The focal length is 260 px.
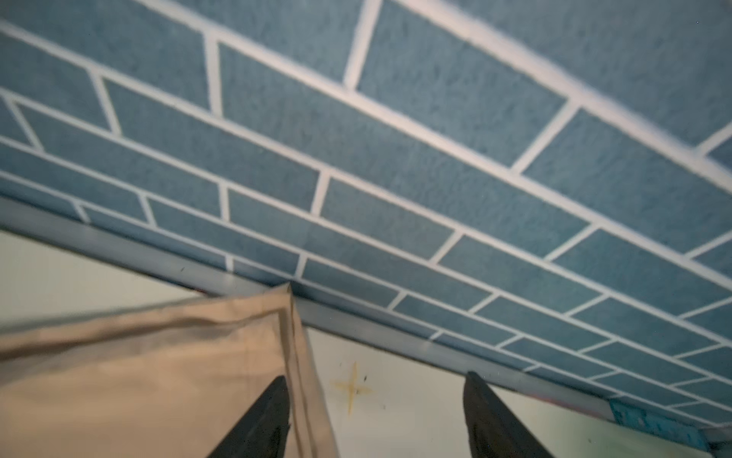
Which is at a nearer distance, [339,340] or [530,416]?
[339,340]

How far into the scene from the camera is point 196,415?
16.4 cm

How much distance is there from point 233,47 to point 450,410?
0.932ft

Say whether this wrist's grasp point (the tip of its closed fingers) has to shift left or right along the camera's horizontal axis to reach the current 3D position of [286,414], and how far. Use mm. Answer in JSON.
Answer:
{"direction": "left", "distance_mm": 29}

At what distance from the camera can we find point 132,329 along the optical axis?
178mm

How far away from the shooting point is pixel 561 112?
0.12 metres

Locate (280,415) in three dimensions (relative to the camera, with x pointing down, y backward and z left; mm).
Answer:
(54, -84, 30)

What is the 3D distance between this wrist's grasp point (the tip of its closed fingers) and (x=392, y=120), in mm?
113

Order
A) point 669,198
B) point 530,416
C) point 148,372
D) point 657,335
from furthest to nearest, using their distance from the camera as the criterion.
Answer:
point 530,416
point 657,335
point 148,372
point 669,198

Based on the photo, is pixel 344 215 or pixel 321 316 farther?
pixel 321 316

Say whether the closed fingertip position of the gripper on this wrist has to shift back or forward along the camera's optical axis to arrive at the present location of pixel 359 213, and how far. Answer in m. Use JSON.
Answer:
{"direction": "forward", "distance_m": 0.083}

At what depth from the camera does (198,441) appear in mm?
157

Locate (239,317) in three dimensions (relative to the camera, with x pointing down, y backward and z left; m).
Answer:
(0.062, -0.211, 0.108)

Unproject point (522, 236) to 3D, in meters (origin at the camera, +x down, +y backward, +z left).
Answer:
(-0.001, -0.168, -0.098)

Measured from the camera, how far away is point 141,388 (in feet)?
0.53

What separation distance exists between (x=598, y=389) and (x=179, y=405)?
0.42 m

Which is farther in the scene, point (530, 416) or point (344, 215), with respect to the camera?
point (530, 416)

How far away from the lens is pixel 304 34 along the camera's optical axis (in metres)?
0.11

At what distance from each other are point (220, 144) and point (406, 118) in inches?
4.45

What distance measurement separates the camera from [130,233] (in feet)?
0.73

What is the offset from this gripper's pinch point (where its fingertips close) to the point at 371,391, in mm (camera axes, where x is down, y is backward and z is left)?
(68, -118, -1)

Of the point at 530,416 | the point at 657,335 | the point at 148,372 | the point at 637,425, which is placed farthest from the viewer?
the point at 637,425

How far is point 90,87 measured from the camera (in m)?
0.14

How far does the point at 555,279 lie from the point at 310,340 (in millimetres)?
198

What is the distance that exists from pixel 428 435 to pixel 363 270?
13.5 centimetres

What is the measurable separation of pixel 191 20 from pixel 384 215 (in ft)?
0.44

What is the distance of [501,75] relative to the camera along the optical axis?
4.37 inches
